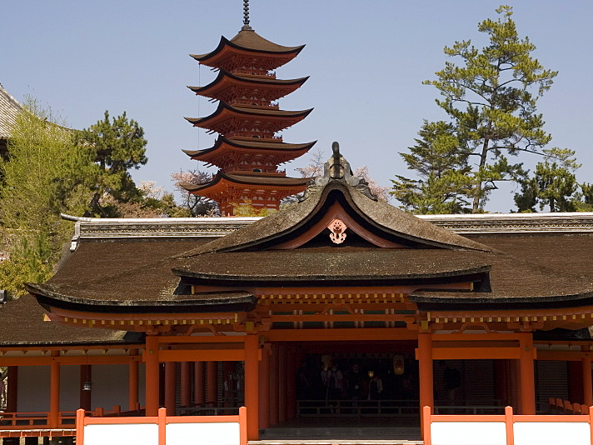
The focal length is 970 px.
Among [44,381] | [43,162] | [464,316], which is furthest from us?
[43,162]

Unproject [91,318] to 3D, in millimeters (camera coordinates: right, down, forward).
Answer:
(-4046, 1896, 19227)

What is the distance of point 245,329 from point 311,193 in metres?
4.18

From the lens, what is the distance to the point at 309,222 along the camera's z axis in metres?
20.8

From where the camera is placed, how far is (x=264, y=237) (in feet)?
69.1

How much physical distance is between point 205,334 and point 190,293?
3.33ft

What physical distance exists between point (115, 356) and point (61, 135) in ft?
97.8

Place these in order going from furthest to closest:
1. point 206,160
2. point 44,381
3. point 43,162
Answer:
point 206,160 > point 43,162 > point 44,381

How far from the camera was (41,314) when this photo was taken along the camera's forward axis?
1043 inches

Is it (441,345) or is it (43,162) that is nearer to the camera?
(441,345)

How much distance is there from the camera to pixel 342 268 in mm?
19374

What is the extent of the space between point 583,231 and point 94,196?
32933mm

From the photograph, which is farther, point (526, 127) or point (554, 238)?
point (526, 127)

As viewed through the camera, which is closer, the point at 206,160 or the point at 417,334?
the point at 417,334

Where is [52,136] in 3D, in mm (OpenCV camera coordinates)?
(-13041, -4614, 52334)

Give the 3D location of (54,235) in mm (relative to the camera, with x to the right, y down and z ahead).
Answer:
(-12564, 672, 50725)

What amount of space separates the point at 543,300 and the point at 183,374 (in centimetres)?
1091

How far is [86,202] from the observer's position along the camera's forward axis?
5263 cm

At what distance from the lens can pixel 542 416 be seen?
18040mm

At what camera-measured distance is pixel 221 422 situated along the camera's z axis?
18835mm

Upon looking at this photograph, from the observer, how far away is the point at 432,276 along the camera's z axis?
18757mm

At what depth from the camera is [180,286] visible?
67.2 feet

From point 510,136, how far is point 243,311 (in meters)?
42.2
